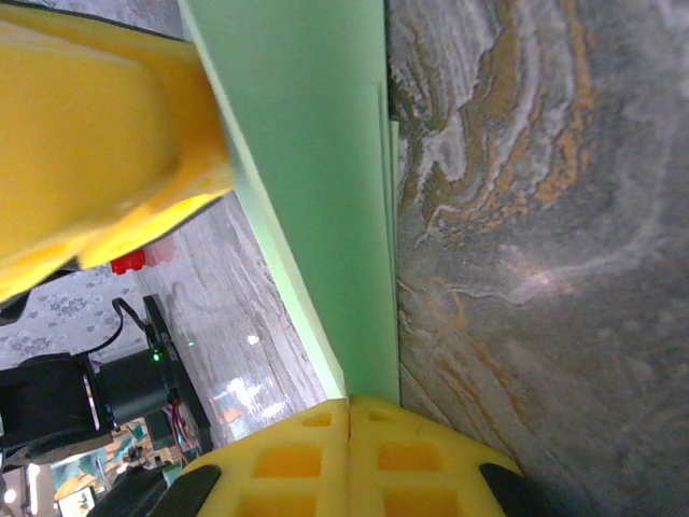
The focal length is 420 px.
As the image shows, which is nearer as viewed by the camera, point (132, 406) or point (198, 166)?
point (198, 166)

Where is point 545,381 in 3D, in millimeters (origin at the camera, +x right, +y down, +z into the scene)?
(26, 16, 55)

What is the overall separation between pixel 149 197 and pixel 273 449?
46 mm

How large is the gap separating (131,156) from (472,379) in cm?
6.0

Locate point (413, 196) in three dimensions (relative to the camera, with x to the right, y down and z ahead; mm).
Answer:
(11, -10, 68)

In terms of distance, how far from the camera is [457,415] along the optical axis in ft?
0.238

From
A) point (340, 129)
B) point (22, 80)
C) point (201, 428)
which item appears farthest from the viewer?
point (201, 428)

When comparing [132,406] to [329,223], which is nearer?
[329,223]

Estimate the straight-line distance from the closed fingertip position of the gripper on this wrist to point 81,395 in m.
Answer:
0.368

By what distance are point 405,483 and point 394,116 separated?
0.055 m

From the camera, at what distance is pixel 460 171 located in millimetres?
59

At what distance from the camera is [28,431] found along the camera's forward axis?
33.0cm

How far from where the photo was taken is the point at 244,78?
0.222 feet

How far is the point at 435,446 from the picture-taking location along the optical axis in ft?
0.228

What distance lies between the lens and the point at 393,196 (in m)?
0.071

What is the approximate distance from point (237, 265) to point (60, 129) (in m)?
0.111

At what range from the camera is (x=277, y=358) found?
14.9 cm

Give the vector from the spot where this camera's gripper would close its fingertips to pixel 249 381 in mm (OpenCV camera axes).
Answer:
(-45, 21, 98)

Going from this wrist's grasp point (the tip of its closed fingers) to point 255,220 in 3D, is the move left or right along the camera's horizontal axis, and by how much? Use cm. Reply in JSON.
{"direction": "left", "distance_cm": 2.8}

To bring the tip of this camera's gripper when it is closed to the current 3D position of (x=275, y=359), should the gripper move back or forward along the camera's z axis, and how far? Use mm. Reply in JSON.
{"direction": "forward", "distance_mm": 57}

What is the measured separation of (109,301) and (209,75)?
724 millimetres

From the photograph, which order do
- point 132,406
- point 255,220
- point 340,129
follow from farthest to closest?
point 132,406 > point 255,220 > point 340,129

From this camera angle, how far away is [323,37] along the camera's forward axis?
0.213 ft

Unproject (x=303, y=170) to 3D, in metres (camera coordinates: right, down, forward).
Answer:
(-0.007, -0.015, 0.073)

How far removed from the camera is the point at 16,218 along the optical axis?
1.98 inches

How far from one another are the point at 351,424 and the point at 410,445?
0.012 m
